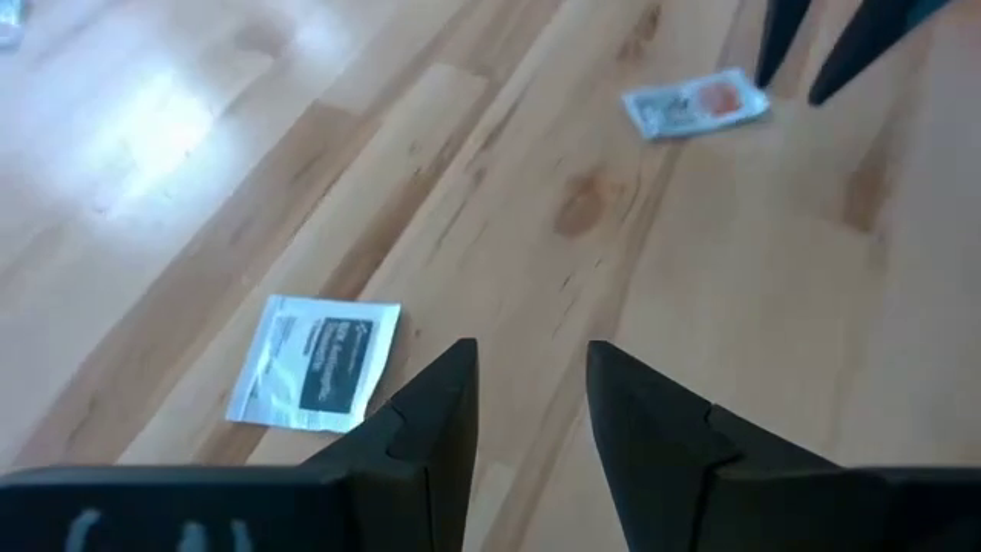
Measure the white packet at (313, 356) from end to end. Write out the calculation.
True span ≈ 5.2 cm
Edges: (304, 428), (321, 299)
Span in the image = √((321 − 304)² + (428 − 299)²) = 130 px
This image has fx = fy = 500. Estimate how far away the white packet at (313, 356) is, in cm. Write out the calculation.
Distance = focal length × true span ÷ span in the image = 500 × 5.2 ÷ 130 = 20.0 cm
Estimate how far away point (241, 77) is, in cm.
27.5
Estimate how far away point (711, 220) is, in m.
0.210
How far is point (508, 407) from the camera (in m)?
0.180
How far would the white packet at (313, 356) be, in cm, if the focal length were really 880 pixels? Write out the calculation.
Distance = focal length × true span ÷ span in the image = 880 × 5.2 ÷ 130 = 35.2 cm
